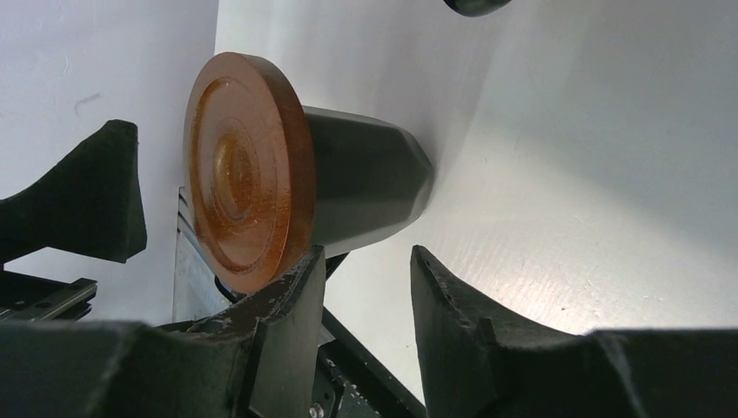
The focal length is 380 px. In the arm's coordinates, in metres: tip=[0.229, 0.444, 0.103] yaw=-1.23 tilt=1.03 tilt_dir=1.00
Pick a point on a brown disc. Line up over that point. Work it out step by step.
Brown disc: pixel (250, 158)
Going straight down, the gripper lands at: (488, 221)
Gap right in the picture ≈ -0.049 m
Gap up in the picture ≈ 0.036 m
Picture right, in the arm's axes = (cos(yaw), sin(yaw)) = (cos(-1.23), sin(-1.23)) = (0.334, -0.942)
Picture up, in the arm's axes = (-sin(yaw), cos(yaw)) = (0.942, 0.334)
Move = gap right × picture right + gap up × picture up = -0.049 × (0.334, -0.942) + 0.036 × (0.942, 0.334) = (0.018, 0.058) m
New position = tip + move = (0.229, 0.444) + (0.018, 0.058) = (0.247, 0.502) m
Length of the move = √(0.018² + 0.058²) = 0.061 m
Lined up already (within 0.02 m)? 0.061 ≥ 0.02, so no
